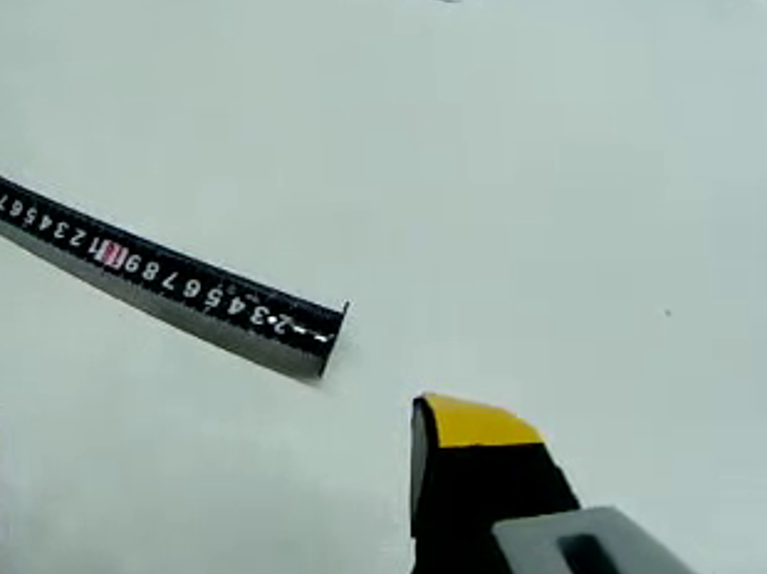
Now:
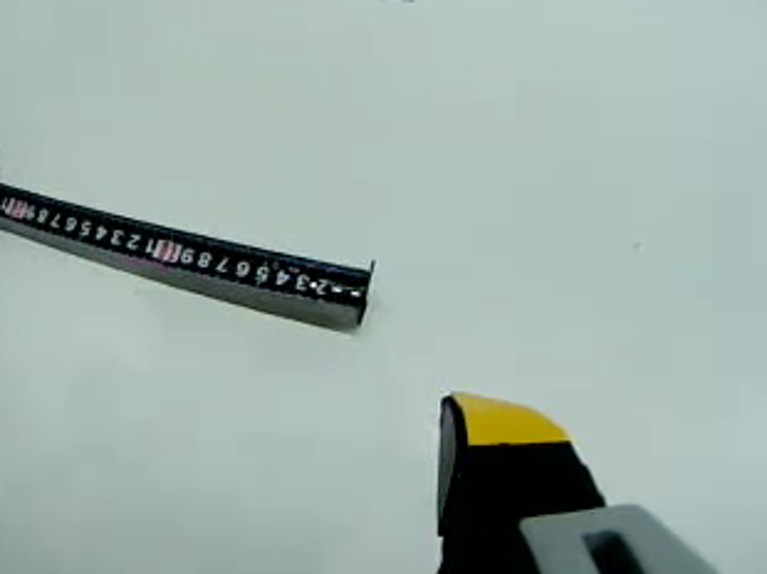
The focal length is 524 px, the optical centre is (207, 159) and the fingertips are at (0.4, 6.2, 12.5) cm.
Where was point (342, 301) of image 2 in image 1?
[302, 345]
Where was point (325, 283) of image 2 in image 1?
[286, 320]
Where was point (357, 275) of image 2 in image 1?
[325, 316]
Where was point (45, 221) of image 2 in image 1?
out of view
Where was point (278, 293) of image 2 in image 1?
[227, 324]
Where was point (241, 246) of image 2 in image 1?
[194, 261]
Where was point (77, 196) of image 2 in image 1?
[34, 178]
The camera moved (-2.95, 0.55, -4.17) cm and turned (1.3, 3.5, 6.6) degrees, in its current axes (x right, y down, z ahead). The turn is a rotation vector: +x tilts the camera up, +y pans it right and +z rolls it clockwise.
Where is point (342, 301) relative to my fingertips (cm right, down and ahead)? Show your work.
In image 1: (302, 345)
Lens distortion: small
With the camera's turn undone = (302, 345) rotated by (-1.3, -3.5, -6.6) degrees = (291, 346)
Parallax in x = 291 - 342 = -51 px
Pixels from centre = 291 - 207 = 84 px
Depth = (focal length * move right - pixels from centre * move ahead) / parallax = (524 * (-2.95) - 84 * (-4.17)) / (-51) = (-1545.8 - (-350.28)) / (-51) = -1195.52 / (-51) = 23.4 cm
Right of the camera ~ 6.4 cm
Down from the camera ~ 6.7 cm
Offset = (right, down, depth) - fingertips = (6.4, 6.7, 23.4) - (0.4, 6.2, 12.5) = (6.0, 0.5, 10.9) cm
Would the fingertips close on that exact spot? no
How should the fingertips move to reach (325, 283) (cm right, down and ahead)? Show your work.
In image 1: (286, 320)
Lens distortion: small
With the camera's turn undone = (286, 320) rotated by (-1.3, -3.5, -6.6) degrees = (273, 323)
Parallax in x = 273 - 325 = -52 px
Pixels from centre = 273 - 207 = 66 px
Depth = (focal length * move right - pixels from centre * move ahead) / parallax = (524 * (-2.95) - 66 * (-4.17)) / (-52) = (-1545.8 - (-275.22)) / (-52) = -1270.58 / (-52) = 24.4 cm
Right of the camera ~ 5.7 cm
Down from the camera ~ 6.0 cm
Offset = (right, down, depth) - fingertips = (5.7, 6.0, 24.4) - (0.4, 6.2, 12.5) = (5.3, -0.2, 11.9) cm
Would the fingertips close on that exact spot? no
